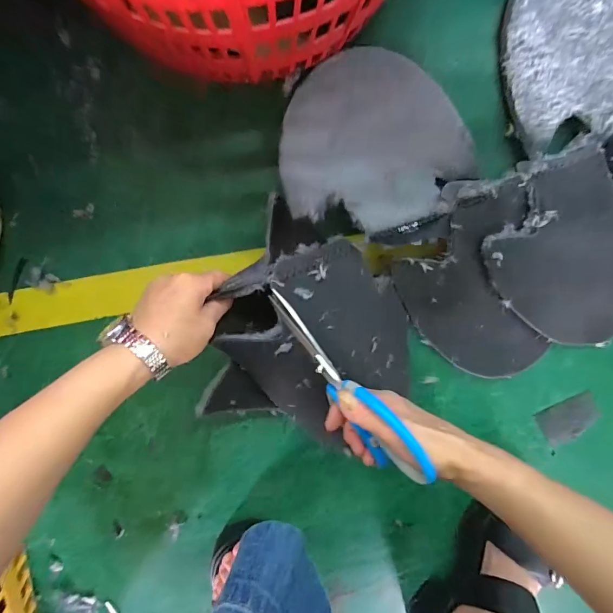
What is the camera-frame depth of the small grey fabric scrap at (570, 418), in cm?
44.9
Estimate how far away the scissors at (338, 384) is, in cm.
30.4
